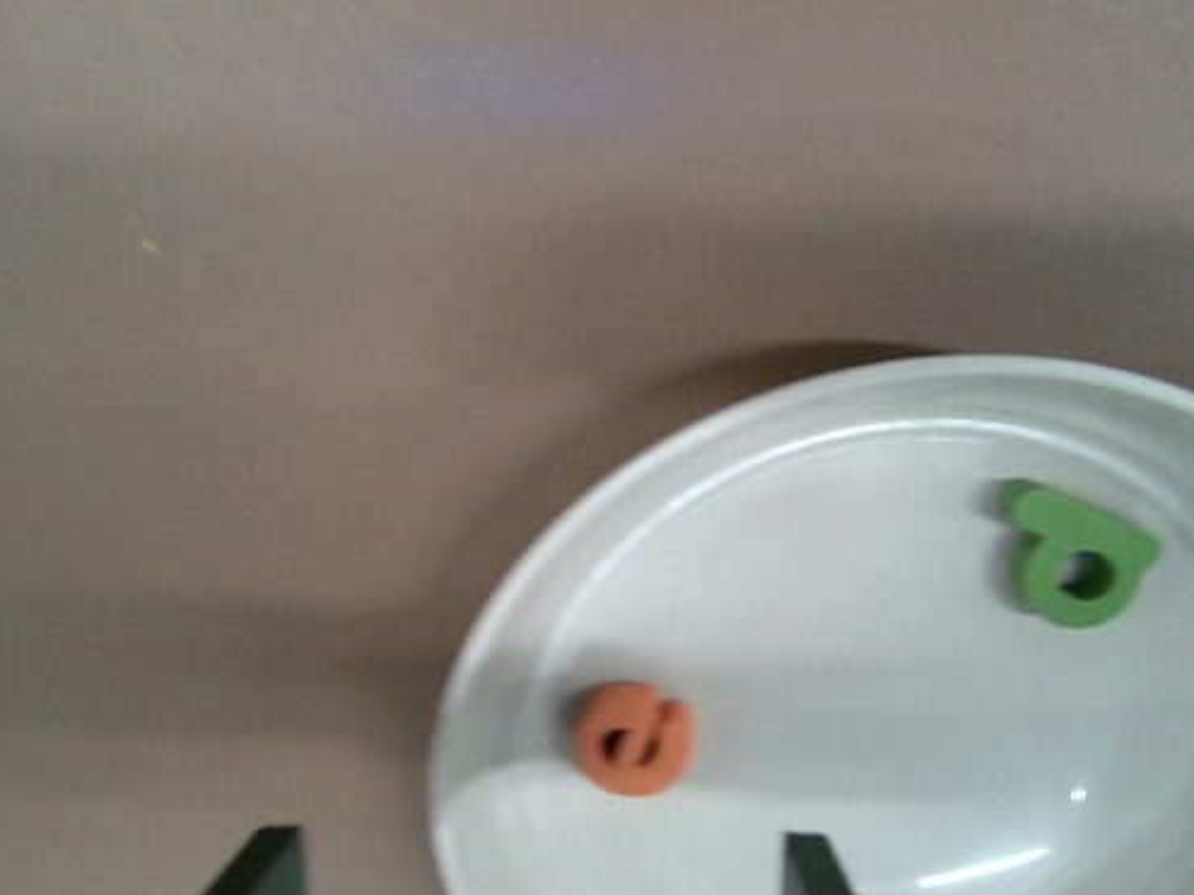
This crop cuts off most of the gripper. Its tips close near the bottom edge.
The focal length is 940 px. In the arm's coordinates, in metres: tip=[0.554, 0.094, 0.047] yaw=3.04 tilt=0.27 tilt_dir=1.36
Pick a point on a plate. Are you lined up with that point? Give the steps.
Plate: at (1122, 804)
Where the gripper would land: (565, 725)
Error right in the picture ≈ 0.128 m
Error up in the picture ≈ -0.025 m
Picture right, in the arm's axes = (cos(yaw), sin(yaw)) = (cos(3.04), sin(3.04)) = (-0.995, 0.101)
Picture up, in the arm's axes = (-sin(yaw), cos(yaw)) = (-0.101, -0.995)
Move = error right × picture right + error up × picture up = 0.128 × (-0.995, 0.101) + (-0.025) × (-0.101, -0.995) = (-0.125, 0.038) m
New position = tip + move = (0.554, 0.094) + (-0.125, 0.038) = (0.429, 0.132) m
Distance to move = √((-0.125)² + 0.038²) = 0.131 m
Lined up (within 0.02 m)? 0.131 ≥ 0.02, so no
